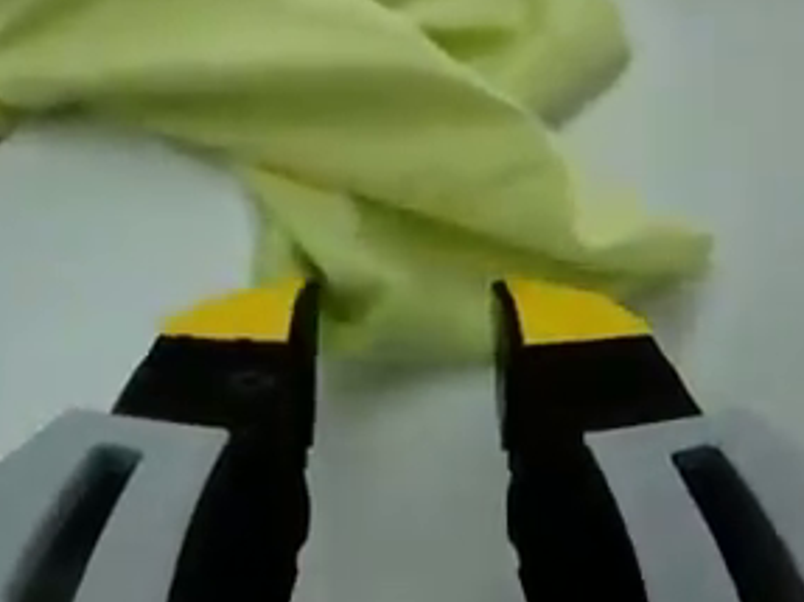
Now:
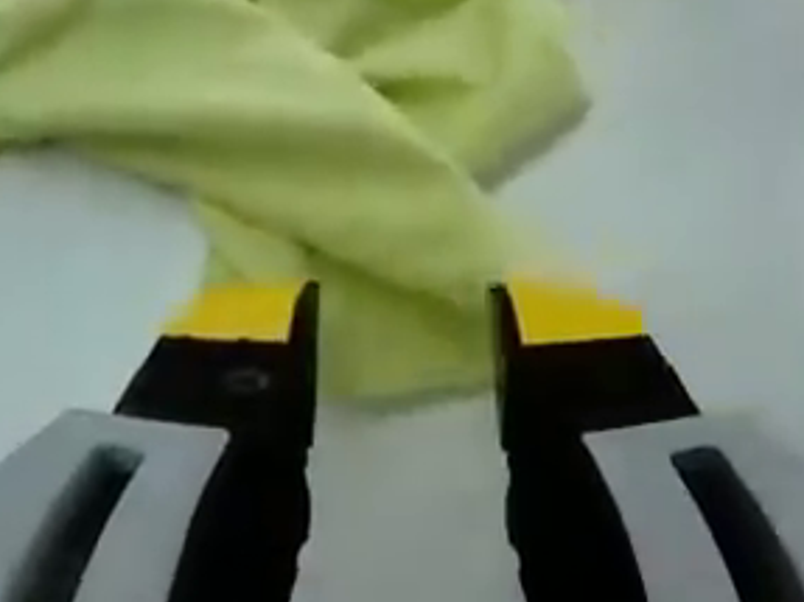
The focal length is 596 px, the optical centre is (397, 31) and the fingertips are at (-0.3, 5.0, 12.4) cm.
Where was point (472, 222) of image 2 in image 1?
[544, 166]
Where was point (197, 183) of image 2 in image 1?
[237, 143]
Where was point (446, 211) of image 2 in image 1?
[516, 156]
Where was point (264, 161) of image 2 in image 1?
[311, 116]
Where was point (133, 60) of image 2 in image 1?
[160, 20]
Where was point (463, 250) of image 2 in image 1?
[534, 196]
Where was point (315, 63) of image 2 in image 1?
[362, 11]
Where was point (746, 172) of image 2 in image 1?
[787, 121]
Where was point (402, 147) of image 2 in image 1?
[464, 92]
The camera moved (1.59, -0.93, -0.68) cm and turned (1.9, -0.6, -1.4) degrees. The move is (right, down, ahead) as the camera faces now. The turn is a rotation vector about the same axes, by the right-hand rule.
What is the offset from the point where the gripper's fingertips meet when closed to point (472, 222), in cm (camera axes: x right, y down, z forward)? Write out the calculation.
In image 1: (544, 166)
Lens distortion: small
With the camera's turn undone = (544, 166) rotated by (-1.9, 0.6, 1.4) degrees = (548, 191)
Parallax in x = 548 - 472 = 76 px
Pixels from centre = 548 - 397 = 151 px
Depth = (focal length * move right - pixels from centre * move ahead) / parallax = (596 * 1.59 - 151 * (-0.68)) / 76 = (947.64 - (-102.68)) / 76 = 1050.32 / 76 = 13.8 cm
Right of the camera ~ 1.8 cm
Down from the camera ~ 4.6 cm
From the fingertips = (right, down, depth) - fingertips = (1.8, 4.6, 13.8) - (-0.3, 5.0, 12.4) = (2.1, -0.4, 1.4) cm
Between the fingers? maybe
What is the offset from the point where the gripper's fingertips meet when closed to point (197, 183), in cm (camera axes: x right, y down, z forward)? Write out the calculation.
In image 1: (237, 143)
Lens distortion: too large to triangulate
Depth by eye ~ 16.3 cm
Right of the camera ~ -5.8 cm
Down from the camera ~ 4.4 cm
From the fingertips = (right, down, depth) - fingertips = (-5.8, 4.4, 16.3) - (-0.3, 5.0, 12.4) = (-5.5, -0.6, 3.9) cm
Between the fingers? no
